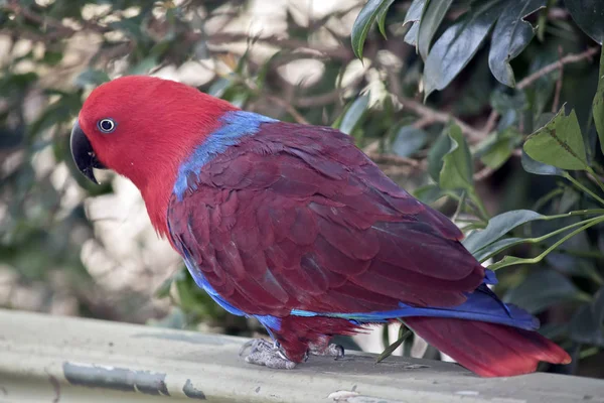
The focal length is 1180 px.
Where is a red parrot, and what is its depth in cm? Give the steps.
Location: (297, 229)
Edge pixels: (84, 108), (567, 362)
Size in the image = sqrt((567 - 84)^2 + (362 - 108)^2) = 546 px
True size ≈ 32.0 cm
Depth = focal length * true size / size in the image = 1180 * 32.0 / 546 = 69.2 cm
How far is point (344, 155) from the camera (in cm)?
71.8
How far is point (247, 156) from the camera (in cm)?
72.5
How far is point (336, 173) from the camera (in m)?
0.694
